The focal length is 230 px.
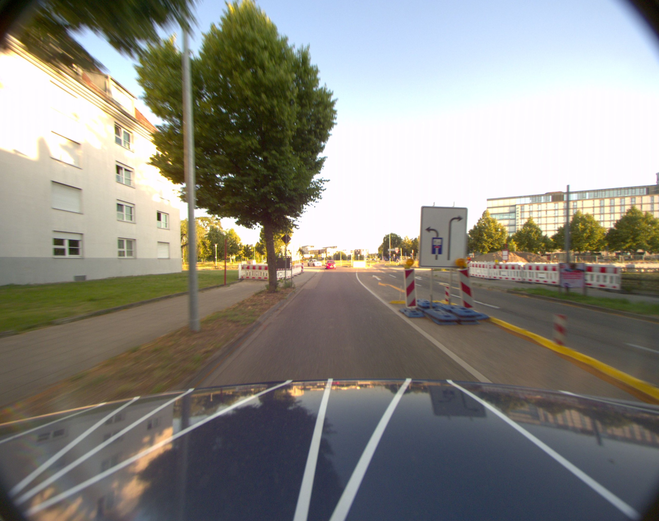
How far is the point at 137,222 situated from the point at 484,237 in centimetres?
6991

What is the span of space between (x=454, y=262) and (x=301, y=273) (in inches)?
841

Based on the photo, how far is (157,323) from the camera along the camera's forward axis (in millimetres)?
5907

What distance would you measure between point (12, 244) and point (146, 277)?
6.97 metres

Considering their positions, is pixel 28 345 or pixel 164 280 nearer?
pixel 28 345

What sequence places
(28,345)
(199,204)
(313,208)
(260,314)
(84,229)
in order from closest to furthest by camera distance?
(28,345) < (260,314) < (199,204) < (313,208) < (84,229)

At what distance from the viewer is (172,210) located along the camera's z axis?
21940 mm

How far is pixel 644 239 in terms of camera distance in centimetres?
5465

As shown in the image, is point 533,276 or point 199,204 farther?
point 533,276

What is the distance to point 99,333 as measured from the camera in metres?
5.00

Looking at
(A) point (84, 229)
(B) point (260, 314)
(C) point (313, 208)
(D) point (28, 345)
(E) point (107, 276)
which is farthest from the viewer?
(E) point (107, 276)

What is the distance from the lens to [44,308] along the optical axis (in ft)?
22.4

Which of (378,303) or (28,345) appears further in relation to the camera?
(378,303)

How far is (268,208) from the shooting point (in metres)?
8.68

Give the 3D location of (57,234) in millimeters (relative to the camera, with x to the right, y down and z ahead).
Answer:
(-15117, -1581, 12815)

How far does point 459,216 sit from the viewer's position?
5.89 m

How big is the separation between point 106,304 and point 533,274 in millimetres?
18672

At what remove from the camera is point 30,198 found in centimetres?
1156

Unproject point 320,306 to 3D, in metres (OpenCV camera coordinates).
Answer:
(-0.36, 1.58, 8.50)

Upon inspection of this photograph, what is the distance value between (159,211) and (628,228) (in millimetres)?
90804

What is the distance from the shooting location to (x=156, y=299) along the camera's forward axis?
885 cm

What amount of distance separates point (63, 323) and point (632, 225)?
90.8 metres

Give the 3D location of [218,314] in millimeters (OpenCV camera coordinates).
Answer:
(-3307, 1525, 6832)
